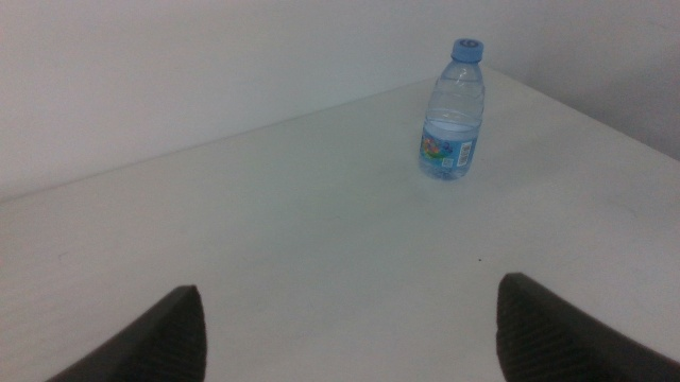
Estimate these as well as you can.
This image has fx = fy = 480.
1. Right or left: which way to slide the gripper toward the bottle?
right
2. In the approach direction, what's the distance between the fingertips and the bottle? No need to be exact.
43 cm
